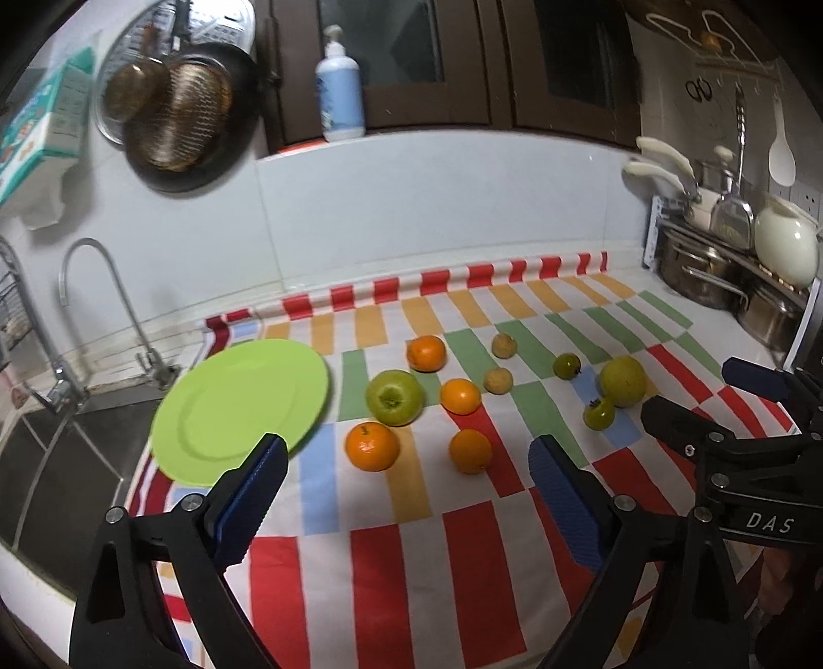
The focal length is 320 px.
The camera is 8.5 inches above the countertop.
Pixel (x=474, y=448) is 0.9 inches above the countertop.
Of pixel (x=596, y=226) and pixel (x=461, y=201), pixel (x=461, y=201) is higher.
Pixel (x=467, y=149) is 8.6 inches above the countertop.
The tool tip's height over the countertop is 4.4 inches.
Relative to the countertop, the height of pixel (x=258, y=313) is 1.0 inches.
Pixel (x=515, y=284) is 0.0 inches above the countertop.
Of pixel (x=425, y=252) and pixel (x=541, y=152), pixel (x=541, y=152) is higher.
